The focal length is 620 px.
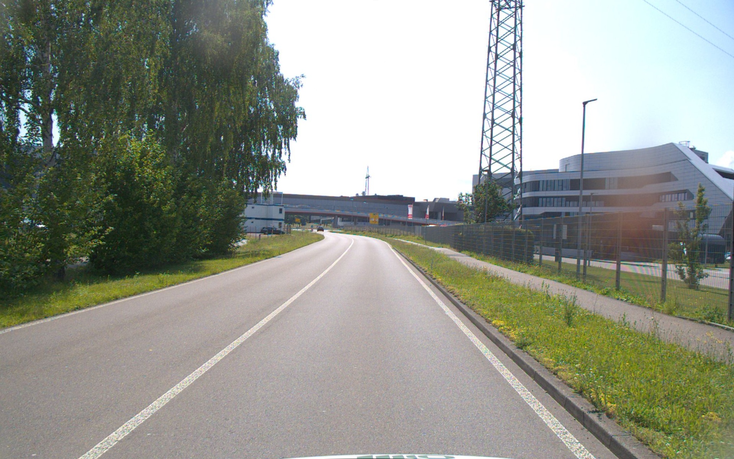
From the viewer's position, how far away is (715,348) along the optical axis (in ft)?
26.4

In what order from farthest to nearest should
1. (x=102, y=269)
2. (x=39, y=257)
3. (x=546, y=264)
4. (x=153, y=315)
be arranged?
(x=546, y=264), (x=102, y=269), (x=39, y=257), (x=153, y=315)

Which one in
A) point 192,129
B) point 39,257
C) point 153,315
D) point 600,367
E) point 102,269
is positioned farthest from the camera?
point 192,129

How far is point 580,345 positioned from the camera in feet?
24.6

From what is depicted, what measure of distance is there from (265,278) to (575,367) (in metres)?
13.7

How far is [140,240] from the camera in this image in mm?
19223

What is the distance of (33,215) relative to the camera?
1471 cm

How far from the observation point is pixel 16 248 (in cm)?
1209

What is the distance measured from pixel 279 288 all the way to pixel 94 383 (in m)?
9.55

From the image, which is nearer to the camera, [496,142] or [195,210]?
[195,210]

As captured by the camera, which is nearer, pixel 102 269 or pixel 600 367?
pixel 600 367

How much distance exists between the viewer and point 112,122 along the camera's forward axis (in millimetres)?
15688

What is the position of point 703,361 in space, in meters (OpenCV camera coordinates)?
(3.59, 1.40, 6.69)

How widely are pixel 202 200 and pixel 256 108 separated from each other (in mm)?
11614

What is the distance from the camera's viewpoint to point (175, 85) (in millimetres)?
27442

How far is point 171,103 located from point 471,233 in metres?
22.3

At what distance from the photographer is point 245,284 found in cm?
1696

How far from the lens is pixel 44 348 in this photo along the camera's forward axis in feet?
24.9

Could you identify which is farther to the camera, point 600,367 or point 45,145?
point 45,145

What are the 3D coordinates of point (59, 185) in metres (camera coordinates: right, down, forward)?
(-8.35, -1.03, 16.41)

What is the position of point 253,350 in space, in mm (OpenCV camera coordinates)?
(-1472, 1469, 7613)

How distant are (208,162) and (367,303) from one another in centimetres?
1977

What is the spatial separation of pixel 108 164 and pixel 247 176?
20.0 meters
